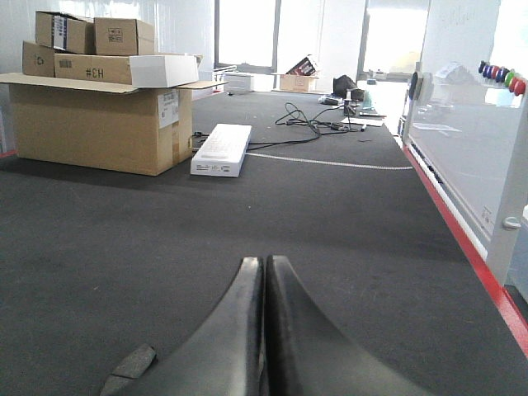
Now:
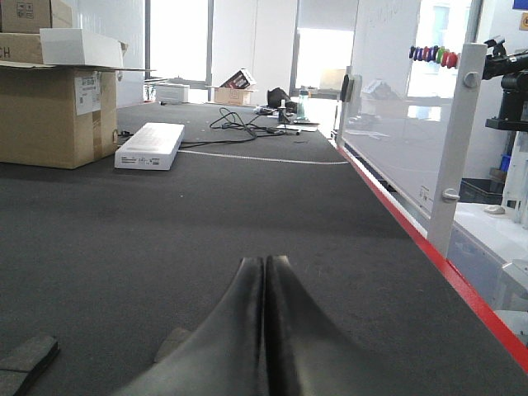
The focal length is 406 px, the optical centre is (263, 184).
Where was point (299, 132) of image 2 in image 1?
[363, 128]
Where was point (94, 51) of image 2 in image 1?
[175, 73]
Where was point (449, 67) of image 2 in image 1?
[517, 94]
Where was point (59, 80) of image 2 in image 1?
[145, 99]
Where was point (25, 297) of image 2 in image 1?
[128, 308]
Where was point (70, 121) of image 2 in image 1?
[153, 134]
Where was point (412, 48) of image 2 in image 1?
[483, 63]
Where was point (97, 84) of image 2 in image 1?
[176, 98]
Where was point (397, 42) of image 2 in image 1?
[468, 51]
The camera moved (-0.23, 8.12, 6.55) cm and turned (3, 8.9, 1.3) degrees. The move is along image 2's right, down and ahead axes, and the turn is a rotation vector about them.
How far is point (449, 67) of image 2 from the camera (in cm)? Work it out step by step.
Same point in image 1: (517, 94)
Lens distortion: small
Corrected for the turn = (517, 94) rotated by (-3, -8.9, -1.3) degrees = (433, 118)
Parallax in y = 118 − 67 = 51 px
Pixels from centre = 118 − 184 = -66 px
Depth = (focal length × move down − pixels from centre × move ahead) ÷ parallax = (406 × 8.12 − (-66) × 6.55) ÷ 51 = (3296.72 − (-432.3)) ÷ 51 = 3729.02 ÷ 51 = 73.1 cm
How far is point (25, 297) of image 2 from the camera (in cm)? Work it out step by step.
Same point in image 1: (128, 308)
Lens distortion: small
Corrected for the turn = (128, 308) rotated by (-3, -8.9, -1.3) degrees = (54, 345)
Parallax in y = 345 − 297 = 48 px
Pixels from centre = 345 − 184 = 161 px
Depth = (focal length × move down − pixels from centre × move ahead) ÷ parallax = (406 × 8.12 − 161 × 6.55) ÷ 48 = (3296.72 − 1054.55) ÷ 48 = 2242.17 ÷ 48 = 46.7 cm
